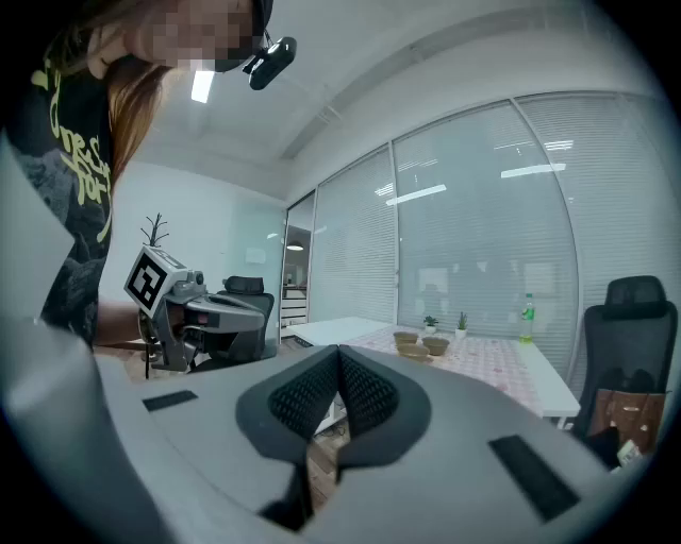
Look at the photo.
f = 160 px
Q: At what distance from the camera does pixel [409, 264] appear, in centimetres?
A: The camera is 106.7 centimetres from pixel [409, 264].
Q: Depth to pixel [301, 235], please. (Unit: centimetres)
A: I'd estimate 252.9 centimetres.
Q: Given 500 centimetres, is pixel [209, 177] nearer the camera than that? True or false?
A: true
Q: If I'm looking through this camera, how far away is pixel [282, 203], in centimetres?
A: 283.2 centimetres from the camera.
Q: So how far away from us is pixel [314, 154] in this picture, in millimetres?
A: About 2354 millimetres.
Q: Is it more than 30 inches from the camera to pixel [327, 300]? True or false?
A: true
